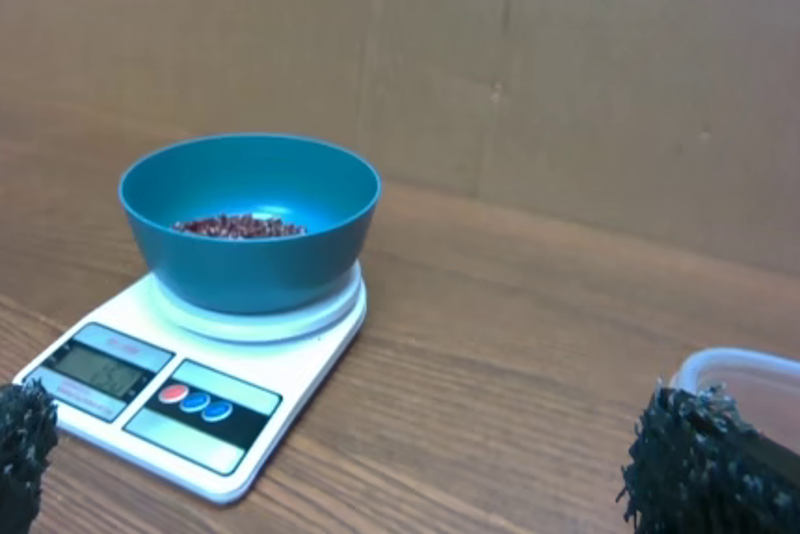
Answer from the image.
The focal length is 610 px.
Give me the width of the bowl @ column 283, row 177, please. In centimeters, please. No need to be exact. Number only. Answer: 14
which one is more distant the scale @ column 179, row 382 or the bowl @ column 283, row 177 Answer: bowl
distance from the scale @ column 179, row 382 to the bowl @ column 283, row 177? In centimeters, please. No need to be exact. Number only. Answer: 19
